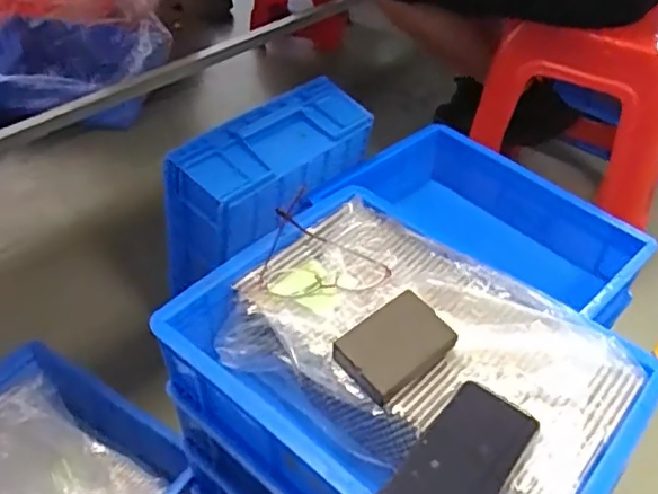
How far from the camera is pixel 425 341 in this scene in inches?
24.17

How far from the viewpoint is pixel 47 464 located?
2.622 ft

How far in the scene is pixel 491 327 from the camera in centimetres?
63.8

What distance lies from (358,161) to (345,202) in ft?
0.771

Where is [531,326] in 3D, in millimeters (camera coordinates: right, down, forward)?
(199, 78, 632)

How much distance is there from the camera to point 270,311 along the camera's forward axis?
0.646 metres

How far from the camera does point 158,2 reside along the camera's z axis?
1764 millimetres

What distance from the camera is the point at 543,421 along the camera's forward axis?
0.568m

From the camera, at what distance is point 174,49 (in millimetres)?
1688

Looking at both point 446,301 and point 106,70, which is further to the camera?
point 106,70

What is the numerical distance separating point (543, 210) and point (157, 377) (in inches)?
29.00

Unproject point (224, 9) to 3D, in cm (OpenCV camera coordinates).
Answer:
(-34.6, -79.2, 220.1)

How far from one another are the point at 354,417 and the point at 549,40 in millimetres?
731

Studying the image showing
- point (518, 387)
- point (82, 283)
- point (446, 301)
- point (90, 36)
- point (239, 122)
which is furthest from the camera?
point (90, 36)

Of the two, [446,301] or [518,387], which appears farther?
[446,301]

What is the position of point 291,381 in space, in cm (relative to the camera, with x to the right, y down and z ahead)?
(-3.7, 13.3, 64.9)

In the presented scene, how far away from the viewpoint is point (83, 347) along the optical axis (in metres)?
1.248

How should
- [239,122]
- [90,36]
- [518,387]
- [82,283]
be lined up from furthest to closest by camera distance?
[90,36], [82,283], [239,122], [518,387]

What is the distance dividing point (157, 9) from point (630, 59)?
126.1 cm

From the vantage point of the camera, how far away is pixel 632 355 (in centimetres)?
60.2

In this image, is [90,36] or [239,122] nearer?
[239,122]

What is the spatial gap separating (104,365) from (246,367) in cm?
65.2

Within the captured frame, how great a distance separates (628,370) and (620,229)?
39.3 centimetres
